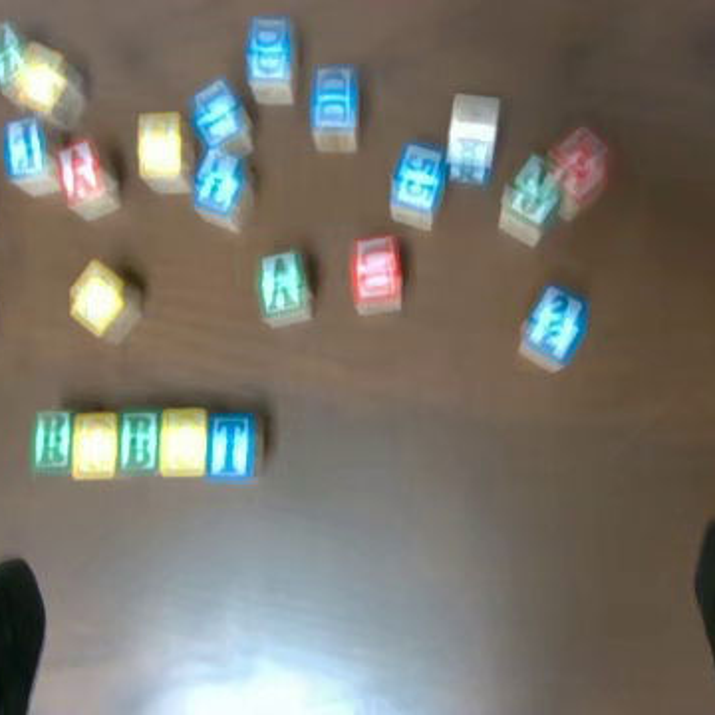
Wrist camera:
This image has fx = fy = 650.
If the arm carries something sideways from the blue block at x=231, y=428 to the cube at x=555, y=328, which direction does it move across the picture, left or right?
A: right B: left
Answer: A
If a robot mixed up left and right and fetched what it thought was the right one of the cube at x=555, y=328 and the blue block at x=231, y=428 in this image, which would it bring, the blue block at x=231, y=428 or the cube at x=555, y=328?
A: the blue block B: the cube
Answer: A
